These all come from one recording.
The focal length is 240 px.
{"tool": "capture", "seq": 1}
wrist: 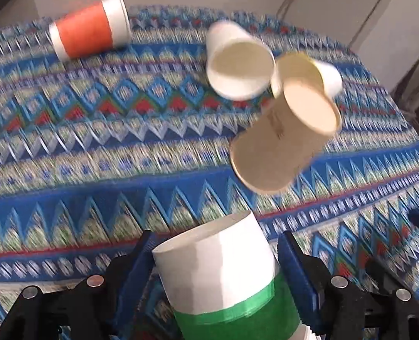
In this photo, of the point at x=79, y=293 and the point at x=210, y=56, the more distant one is the point at x=210, y=56.
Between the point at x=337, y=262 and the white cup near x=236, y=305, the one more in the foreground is the white cup near x=236, y=305.
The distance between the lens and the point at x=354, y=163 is 0.265 meters.
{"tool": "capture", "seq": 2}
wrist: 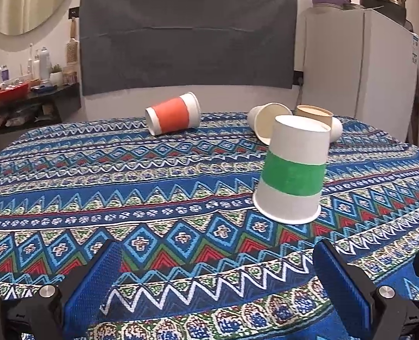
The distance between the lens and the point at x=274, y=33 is 1.132 meters.
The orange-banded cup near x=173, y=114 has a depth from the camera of 0.420 meters.
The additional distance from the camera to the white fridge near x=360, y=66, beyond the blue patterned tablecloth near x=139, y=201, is 0.588 meters.
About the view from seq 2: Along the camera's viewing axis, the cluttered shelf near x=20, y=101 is 0.763 meters out.
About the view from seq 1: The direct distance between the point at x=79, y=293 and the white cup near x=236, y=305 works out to 0.059 meters.
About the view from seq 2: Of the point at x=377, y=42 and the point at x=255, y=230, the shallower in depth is the point at x=255, y=230.
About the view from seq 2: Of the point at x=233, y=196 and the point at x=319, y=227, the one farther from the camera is the point at x=233, y=196.
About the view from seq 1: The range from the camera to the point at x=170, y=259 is 0.094 meters.
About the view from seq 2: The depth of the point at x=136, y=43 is 1.018 meters.
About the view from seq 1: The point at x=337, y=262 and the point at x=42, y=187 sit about 0.274 meters from each other.
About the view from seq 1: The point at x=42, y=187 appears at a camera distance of 0.162 meters.
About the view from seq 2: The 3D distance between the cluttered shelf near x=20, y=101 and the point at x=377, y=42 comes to 1.580 meters.
